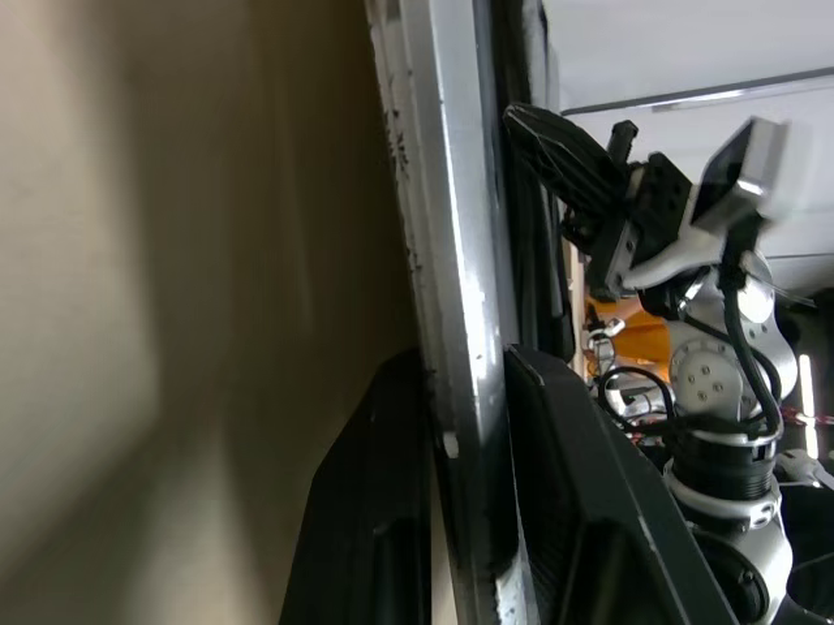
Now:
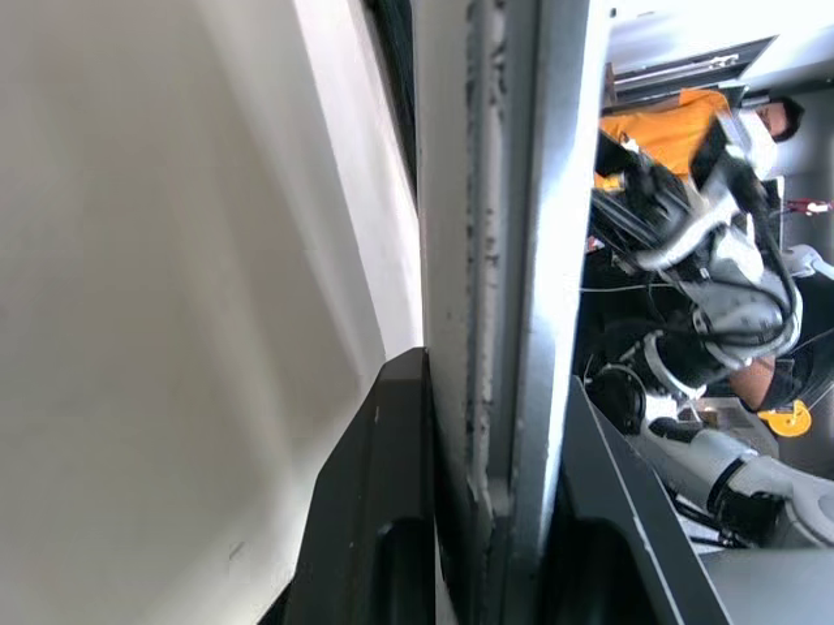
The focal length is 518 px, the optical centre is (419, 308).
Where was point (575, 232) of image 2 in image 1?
moved
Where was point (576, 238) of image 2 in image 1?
moved
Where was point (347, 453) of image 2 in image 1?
on the gripper
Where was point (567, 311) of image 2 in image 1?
moved
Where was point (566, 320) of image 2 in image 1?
moved
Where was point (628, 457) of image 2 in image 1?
on the gripper
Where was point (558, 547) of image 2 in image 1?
on the gripper
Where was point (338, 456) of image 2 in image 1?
on the gripper
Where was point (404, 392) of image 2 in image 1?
on the gripper
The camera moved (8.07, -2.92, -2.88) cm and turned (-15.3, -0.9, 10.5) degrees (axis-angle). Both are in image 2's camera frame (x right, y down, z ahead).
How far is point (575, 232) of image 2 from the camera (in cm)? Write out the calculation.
Match in image 1: it moved, so can't triangulate
Estimated depth ≈ 5.7 cm
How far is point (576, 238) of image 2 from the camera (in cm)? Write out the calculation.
Match in image 1: it moved, so can't triangulate
Estimated depth ≈ 5.7 cm
